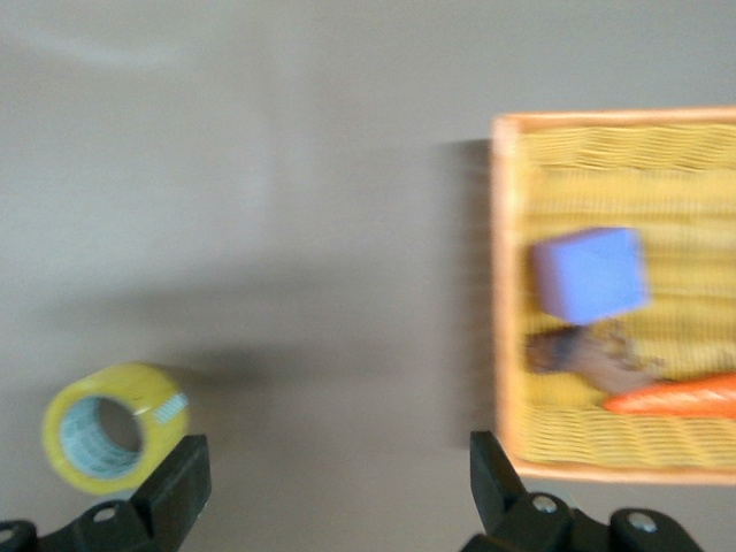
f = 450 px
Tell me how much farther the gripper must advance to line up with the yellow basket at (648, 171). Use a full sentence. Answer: In the gripper's forward direction, the gap from the tips to the yellow basket measures 221mm.
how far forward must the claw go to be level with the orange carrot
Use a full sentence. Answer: In the gripper's forward direction, the gap from the tips to the orange carrot measures 201mm.
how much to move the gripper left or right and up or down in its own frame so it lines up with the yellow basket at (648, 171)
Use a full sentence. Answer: The alignment correction needed for the yellow basket at (648, 171) in the gripper's own frame is 246mm to the right and 124mm up.
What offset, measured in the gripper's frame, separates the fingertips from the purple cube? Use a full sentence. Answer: The hand-frame displacement from the fingertips to the purple cube is 174mm to the right, 45mm up and 169mm forward.
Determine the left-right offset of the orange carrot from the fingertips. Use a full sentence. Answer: The left/right gap between the gripper fingers and the orange carrot measures 299mm to the right.
